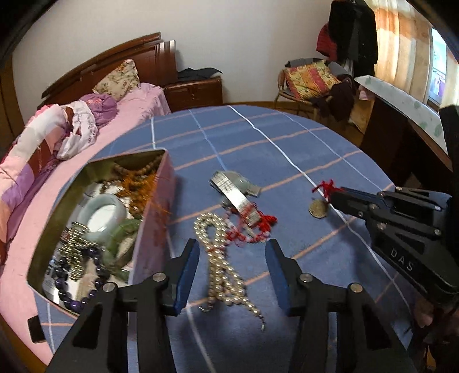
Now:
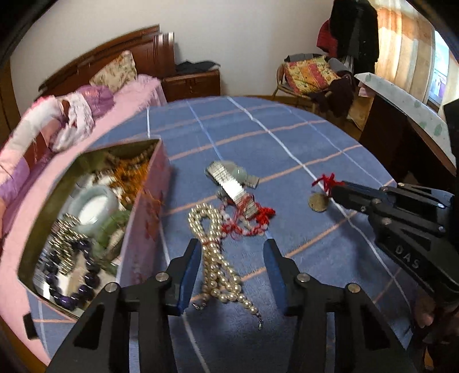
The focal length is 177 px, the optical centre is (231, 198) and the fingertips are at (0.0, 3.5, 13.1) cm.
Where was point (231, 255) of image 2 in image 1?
[235, 261]
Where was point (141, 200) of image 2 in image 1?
[150, 210]
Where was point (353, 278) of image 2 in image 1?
[353, 280]
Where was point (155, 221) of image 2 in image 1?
[163, 230]
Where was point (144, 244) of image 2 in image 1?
[152, 251]
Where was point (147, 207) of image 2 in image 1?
[155, 216]
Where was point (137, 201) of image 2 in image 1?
[146, 211]
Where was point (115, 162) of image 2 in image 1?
[122, 172]
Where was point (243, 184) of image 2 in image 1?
[246, 193]
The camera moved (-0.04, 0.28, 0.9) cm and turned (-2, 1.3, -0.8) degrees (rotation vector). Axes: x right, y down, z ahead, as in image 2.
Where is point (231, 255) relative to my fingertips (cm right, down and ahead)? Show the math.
In image 1: (235, 261)
Lens distortion: small
Without the rotation = (235, 261) rotated by (2, -1.3, 0.8) degrees = (230, 254)
Parallax in x = 230 - 231 = -1 px, too small to triangulate
Depth: about 14.3 cm
Right of the camera: about 0.0 cm
Down from the camera: about 4.8 cm
From the fingertips = (right, down, depth) - fingertips = (0.0, 4.8, 14.3) - (0.0, 3.5, 13.1) = (0.0, 1.3, 1.2) cm
Would the fingertips close on that exact spot? maybe
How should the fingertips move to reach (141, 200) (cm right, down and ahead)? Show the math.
In image 1: (150, 210)
Lens distortion: small
Without the rotation = (150, 210) rotated by (2, -1.3, 0.8) degrees = (145, 203)
Parallax in x = 145 - 141 = 4 px, too small to triangulate
Depth: about 12.6 cm
Right of the camera: about -7.0 cm
Down from the camera: about 0.2 cm
From the fingertips = (right, down, depth) - fingertips = (-7.0, 0.2, 12.6) - (0.0, 3.5, 13.1) = (-7.0, -3.3, -0.5) cm
Would the fingertips close on that exact spot? no
